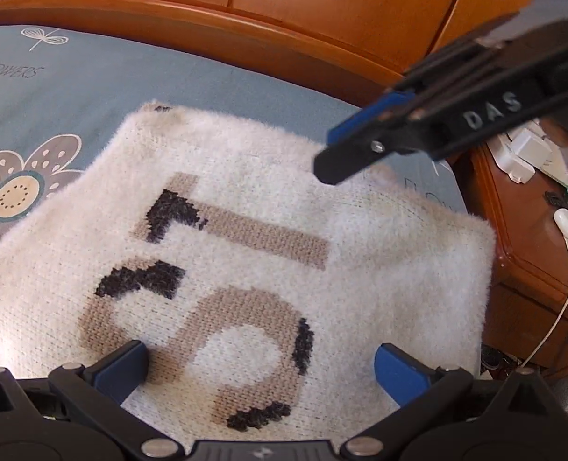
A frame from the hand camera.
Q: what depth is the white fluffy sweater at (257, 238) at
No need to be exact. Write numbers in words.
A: One hundred seventy-three millimetres.
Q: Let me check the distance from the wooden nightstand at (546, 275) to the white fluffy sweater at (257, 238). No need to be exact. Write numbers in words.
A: Four hundred eight millimetres.
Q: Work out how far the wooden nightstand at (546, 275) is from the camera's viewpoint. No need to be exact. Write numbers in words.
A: Three hundred sixty millimetres.
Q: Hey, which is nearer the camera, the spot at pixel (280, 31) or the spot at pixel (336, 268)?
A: The spot at pixel (336, 268).
